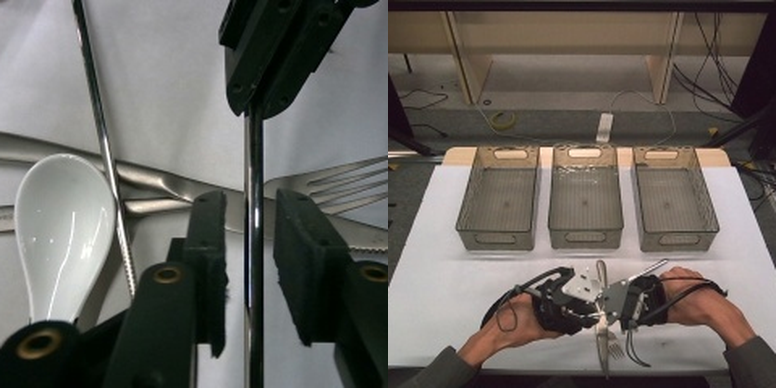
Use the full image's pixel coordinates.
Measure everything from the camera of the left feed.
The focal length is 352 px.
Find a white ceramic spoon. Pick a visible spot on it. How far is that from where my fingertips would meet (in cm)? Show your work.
Where the fingertips would meet: pixel (251, 217), depth ≈ 11.4 cm
White ceramic spoon: pixel (60, 225), depth ≈ 16.0 cm
Ahead = object depth - fingertip depth = 16.0 - 11.4 = 4.6 cm
Right of the fingertips ≈ -8.3 cm
Down from the fingertips ≈ 0.7 cm
Total distance = sqrt(ahead^2 + right^2 + down^2) = sqrt(4.6^2 + (-8.3)^2 + 0.7^2) = 9.5 cm
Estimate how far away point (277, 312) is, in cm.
15.5
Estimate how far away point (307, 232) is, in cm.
8.2
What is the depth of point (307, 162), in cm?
17.9
